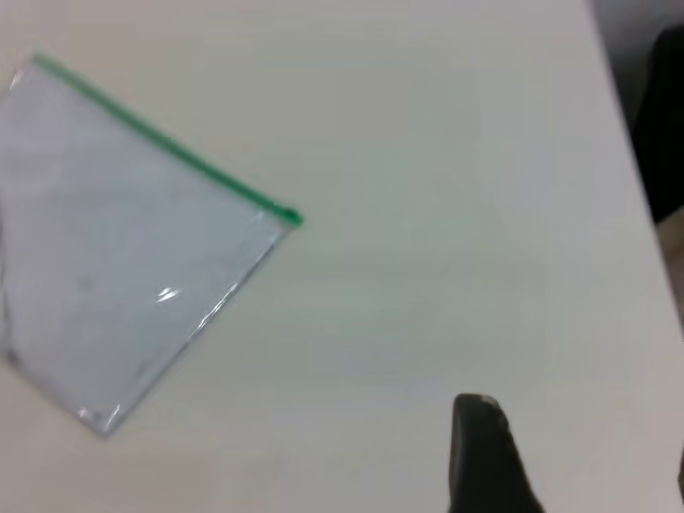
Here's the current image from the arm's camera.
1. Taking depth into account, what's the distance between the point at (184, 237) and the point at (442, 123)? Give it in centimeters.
~26.1 cm.
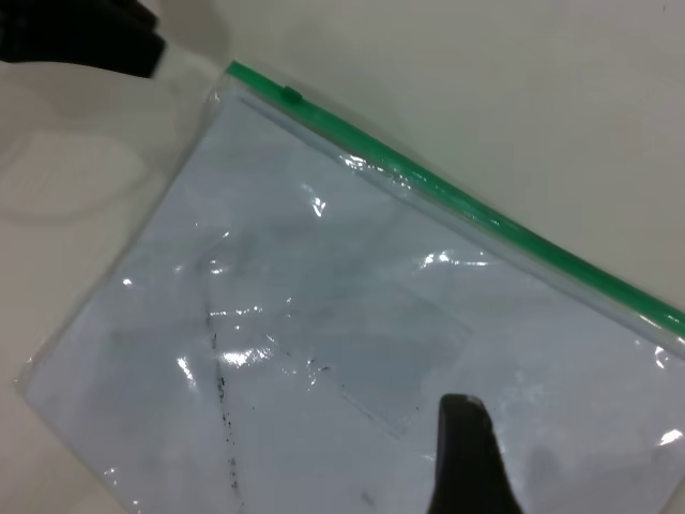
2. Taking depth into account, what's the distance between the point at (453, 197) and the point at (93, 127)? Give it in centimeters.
~23.5 cm.
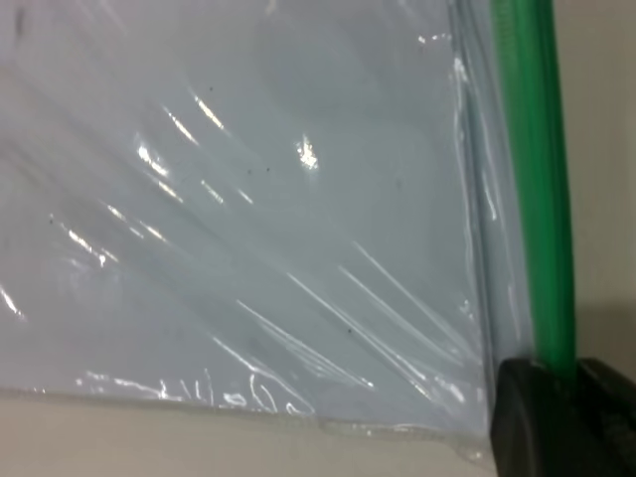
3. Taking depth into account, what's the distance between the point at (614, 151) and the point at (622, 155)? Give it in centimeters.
~0.2 cm.
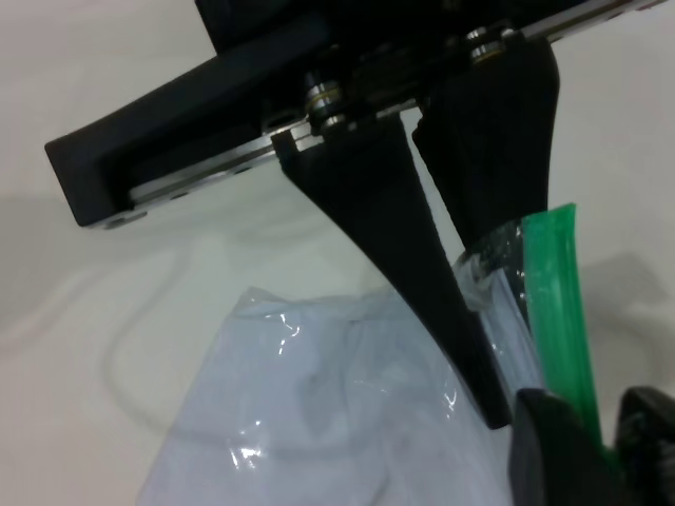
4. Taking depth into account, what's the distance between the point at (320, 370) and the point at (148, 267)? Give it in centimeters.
~10.9 cm.
